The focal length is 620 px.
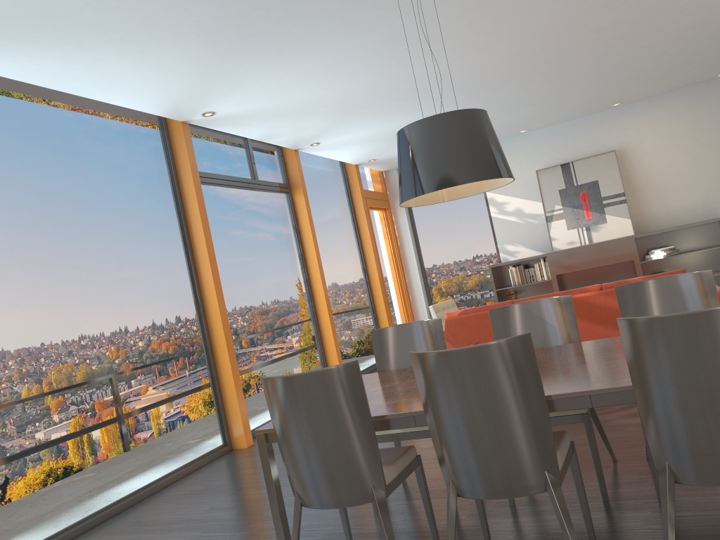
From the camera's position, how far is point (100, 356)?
473 cm

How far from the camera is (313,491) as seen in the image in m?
2.58

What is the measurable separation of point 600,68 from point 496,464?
20.3 ft

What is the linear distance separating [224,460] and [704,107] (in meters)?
8.27

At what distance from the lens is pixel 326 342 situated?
7.93 m

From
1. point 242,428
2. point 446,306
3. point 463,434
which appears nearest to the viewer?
point 463,434

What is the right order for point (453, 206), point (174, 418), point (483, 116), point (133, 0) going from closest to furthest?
point (483, 116) < point (133, 0) < point (174, 418) < point (453, 206)

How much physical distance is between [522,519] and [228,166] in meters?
5.03

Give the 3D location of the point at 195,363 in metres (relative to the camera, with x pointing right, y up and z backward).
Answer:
(-1.51, -0.91, -5.70)

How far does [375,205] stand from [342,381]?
7.91 metres

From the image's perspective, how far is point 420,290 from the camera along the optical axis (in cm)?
1082

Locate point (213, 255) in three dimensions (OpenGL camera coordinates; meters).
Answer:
(-1.40, 0.09, -5.96)

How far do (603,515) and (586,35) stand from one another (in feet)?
15.2

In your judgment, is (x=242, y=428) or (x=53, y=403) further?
(x=242, y=428)

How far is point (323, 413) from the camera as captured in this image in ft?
8.16

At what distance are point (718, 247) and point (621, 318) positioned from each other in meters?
7.68

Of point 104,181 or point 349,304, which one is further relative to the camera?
point 349,304

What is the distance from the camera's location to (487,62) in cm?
610

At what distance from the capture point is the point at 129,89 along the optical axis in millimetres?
4906

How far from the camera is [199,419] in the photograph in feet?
18.4

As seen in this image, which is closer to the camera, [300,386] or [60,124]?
[300,386]

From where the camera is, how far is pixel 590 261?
921cm

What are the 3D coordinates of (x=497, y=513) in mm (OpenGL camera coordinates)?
(689, -1248, -3124)
